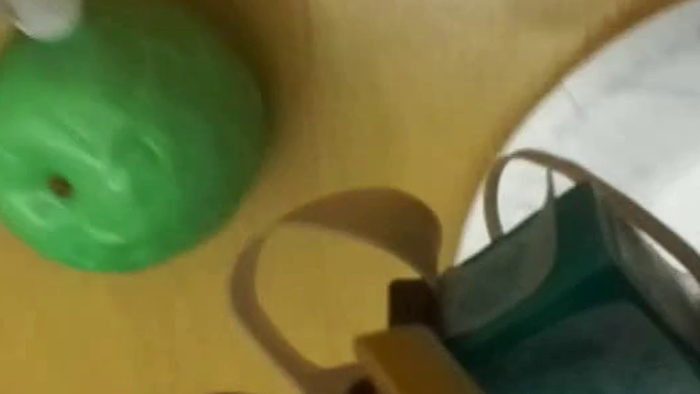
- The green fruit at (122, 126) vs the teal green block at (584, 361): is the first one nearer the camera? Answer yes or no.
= no
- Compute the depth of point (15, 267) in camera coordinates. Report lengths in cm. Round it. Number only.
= 39
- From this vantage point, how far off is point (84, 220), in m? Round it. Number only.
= 0.28
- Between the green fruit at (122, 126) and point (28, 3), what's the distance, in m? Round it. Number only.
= 0.04
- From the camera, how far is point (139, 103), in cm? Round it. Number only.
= 27
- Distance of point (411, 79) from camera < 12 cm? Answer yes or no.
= no
